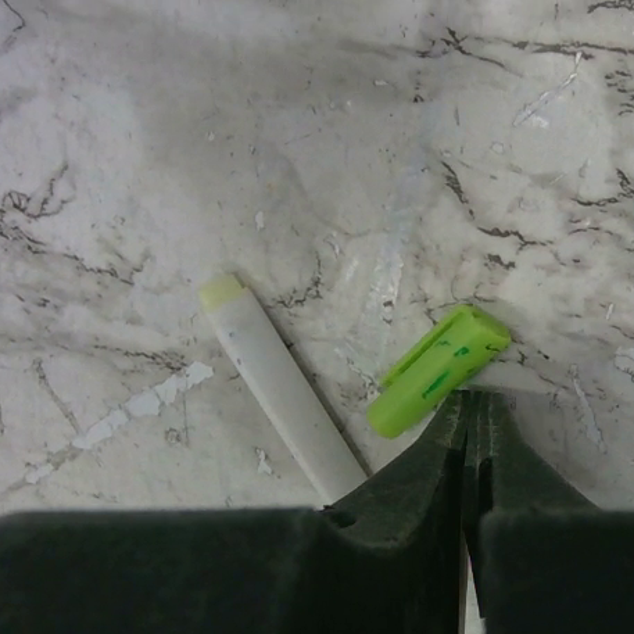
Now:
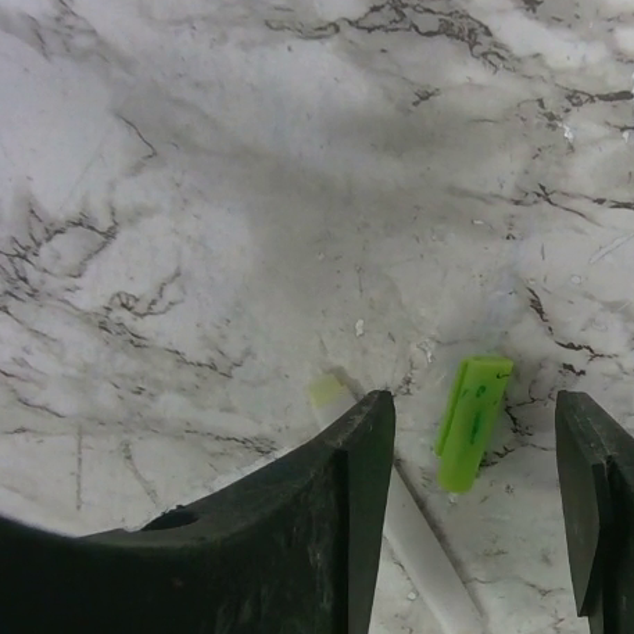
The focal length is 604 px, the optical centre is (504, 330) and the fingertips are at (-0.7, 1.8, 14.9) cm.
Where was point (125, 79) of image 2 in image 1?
out of view
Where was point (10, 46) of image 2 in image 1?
out of view
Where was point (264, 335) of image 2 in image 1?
[161, 234]
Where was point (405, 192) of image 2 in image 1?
[296, 51]
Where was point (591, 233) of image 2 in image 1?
[513, 88]
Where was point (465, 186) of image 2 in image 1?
[362, 38]
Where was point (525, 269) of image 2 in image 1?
[437, 139]
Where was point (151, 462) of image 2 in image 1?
[65, 382]
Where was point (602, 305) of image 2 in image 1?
[531, 180]
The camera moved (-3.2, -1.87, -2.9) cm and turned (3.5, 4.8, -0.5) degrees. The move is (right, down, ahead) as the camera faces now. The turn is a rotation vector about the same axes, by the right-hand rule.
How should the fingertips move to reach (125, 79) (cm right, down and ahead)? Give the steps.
Same point in image 1: out of view, so can't triangulate
Depth ≈ 17.2 cm
Right of the camera = (x - centre x) · depth / focal length = (125 - 504) · 17.2 / 604 = -10.8 cm
Down from the camera = (y - centre y) · depth / focal length = (79 - 330) · 17.2 / 604 = -7.1 cm
From the fingertips = (right, down, depth) - fingertips = (-10.8, -7.1, 17.2) - (-0.7, 1.8, 14.9) = (-10.1, -8.9, 2.3) cm
Would the fingertips close on that exact spot? no
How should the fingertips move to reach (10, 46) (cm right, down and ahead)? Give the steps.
Same point in image 1: out of view, so can't triangulate
Depth ≈ 17.5 cm
Right of the camera ≈ -14.5 cm
Down from the camera ≈ -8.4 cm
From the fingertips = (right, down, depth) - fingertips = (-14.5, -8.4, 17.5) - (-0.7, 1.8, 14.9) = (-13.8, -10.2, 2.6) cm
Would the fingertips close on that exact spot? no
